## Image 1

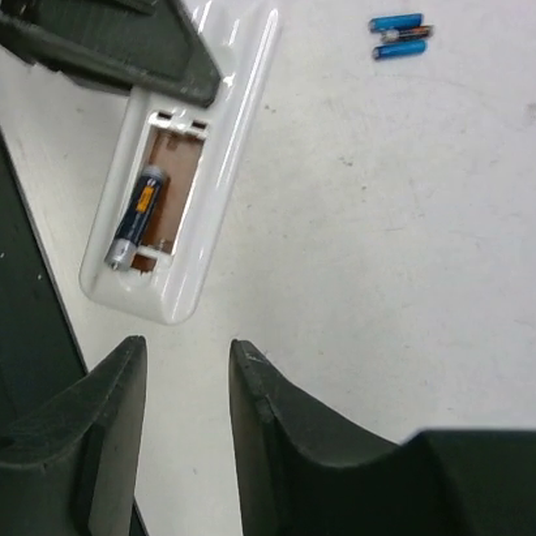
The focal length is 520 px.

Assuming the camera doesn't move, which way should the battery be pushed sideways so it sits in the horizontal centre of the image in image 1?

right

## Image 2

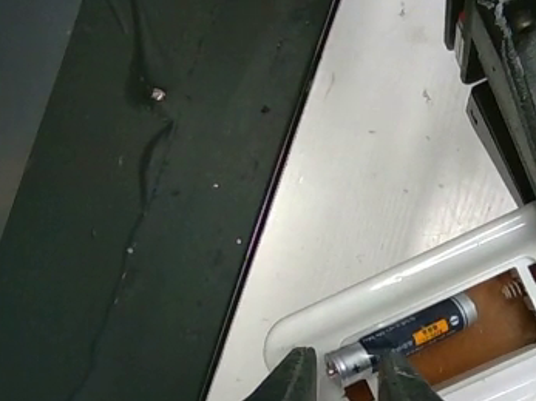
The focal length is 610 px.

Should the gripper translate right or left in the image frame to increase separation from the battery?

left

